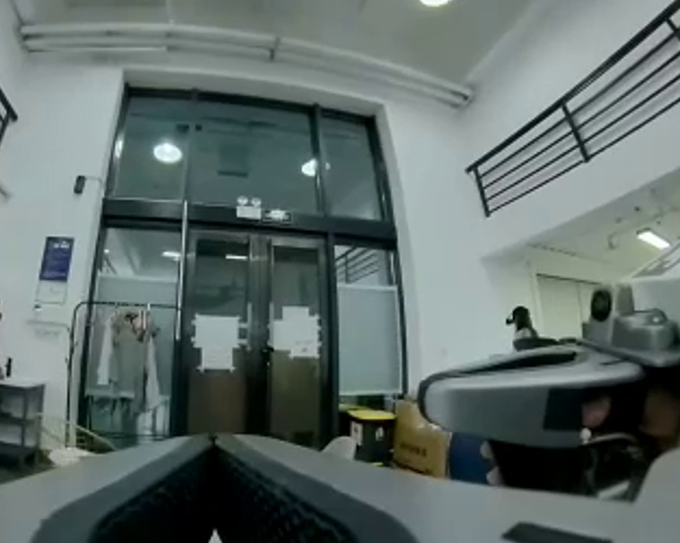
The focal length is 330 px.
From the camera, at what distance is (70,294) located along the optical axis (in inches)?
87.02

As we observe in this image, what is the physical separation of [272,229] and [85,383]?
8.344 ft

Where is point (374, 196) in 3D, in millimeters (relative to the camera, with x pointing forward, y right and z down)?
(4536, 486, -994)

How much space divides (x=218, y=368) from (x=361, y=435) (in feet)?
5.16

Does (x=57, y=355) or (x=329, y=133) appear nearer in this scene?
(x=57, y=355)

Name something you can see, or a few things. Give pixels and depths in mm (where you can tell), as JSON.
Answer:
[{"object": "blue sign", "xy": [59, 259], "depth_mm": 2222}, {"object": "white sheets", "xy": [213, 357], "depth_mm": 2962}, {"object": "glass doors", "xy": [263, 289]}]

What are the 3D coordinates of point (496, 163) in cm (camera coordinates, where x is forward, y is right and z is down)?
(451.7, 216.5, -140.6)

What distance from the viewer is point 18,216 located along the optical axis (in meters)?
2.09

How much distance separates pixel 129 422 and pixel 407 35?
5986 millimetres

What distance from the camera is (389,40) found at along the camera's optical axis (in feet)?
14.68

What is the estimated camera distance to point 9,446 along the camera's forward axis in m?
1.53

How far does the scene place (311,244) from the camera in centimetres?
378.1

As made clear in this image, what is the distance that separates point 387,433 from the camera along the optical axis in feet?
10.66

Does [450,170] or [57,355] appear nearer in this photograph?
[57,355]

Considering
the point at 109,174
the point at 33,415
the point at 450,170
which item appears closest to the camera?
the point at 33,415

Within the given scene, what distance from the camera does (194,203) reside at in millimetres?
3225

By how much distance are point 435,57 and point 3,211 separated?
610.0 centimetres

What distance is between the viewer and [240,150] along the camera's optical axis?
3805mm
